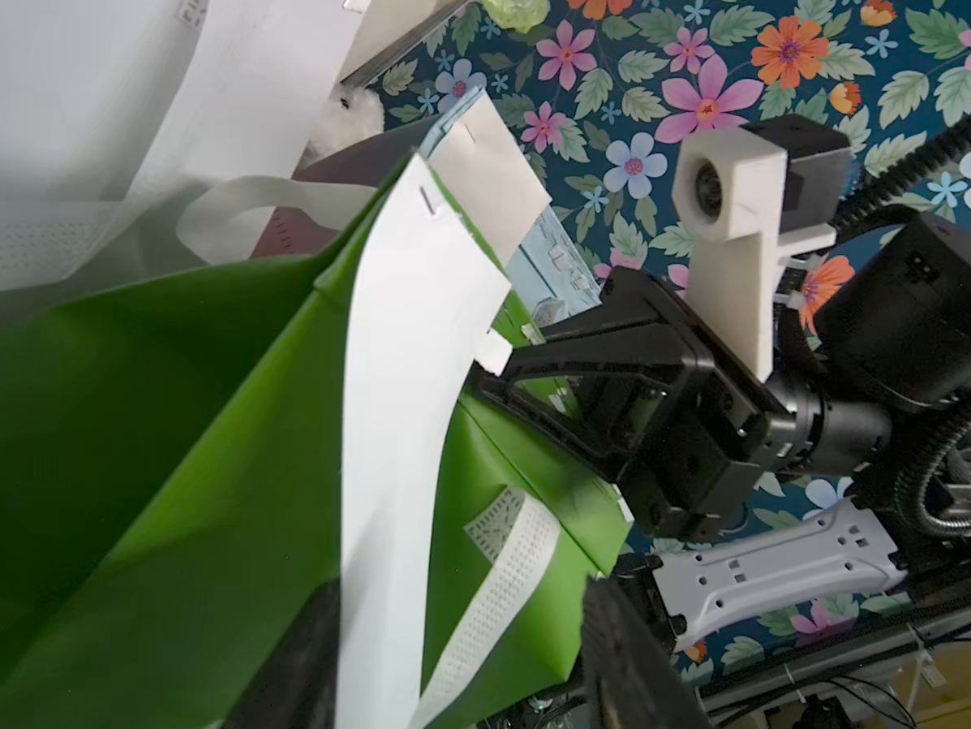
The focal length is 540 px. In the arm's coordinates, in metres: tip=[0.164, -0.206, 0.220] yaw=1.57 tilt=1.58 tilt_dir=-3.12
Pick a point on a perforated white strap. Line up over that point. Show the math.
Perforated white strap: pixel (509, 586)
Going straight down, the gripper lands at: (401, 642)
Offset right in the image ≈ 0.083 m
Offset up in the image ≈ 0.075 m
Image right, in the arm's axes = (cos(yaw), sin(yaw)) = (cos(1.57), sin(1.57)) = (0.001, 1.000)
Image up, in the arm's axes = (-sin(yaw), cos(yaw)) = (-1.000, 0.001)
Move = offset right * image right + offset up * image up = 0.083 * (0.001, 1.000) + 0.075 * (-1.000, 0.001) = (-0.075, 0.083) m
Target = tip + move = (0.164, -0.206) + (-0.075, 0.083) = (0.089, -0.123) m
Distance to move = sqrt((-0.075)^2 + 0.083^2) = 0.112 m
Lined up before moving (within 0.02 m)? 0.112 >= 0.02, so no
